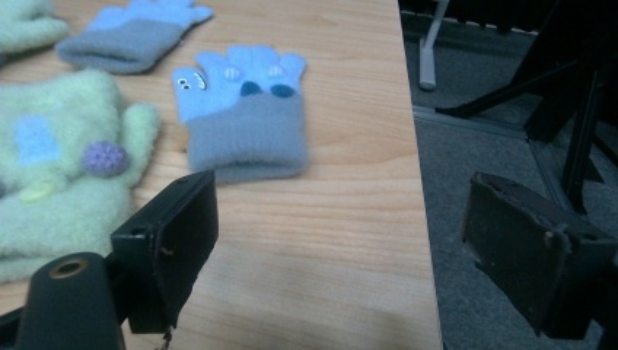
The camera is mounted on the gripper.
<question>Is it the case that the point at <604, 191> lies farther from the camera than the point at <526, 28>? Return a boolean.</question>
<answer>False</answer>
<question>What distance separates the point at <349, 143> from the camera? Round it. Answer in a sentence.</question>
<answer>Its depth is about 18cm.</answer>
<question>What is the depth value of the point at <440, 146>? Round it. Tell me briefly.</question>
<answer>Maybe 122cm.</answer>
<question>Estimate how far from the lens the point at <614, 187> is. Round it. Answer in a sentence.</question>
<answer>The point at <614, 187> sits about 114cm away.</answer>
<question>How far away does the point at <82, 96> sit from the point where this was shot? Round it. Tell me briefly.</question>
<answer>Around 15cm.</answer>
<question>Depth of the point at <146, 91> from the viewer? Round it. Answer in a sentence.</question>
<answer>The camera is 20cm from the point at <146, 91>.</answer>
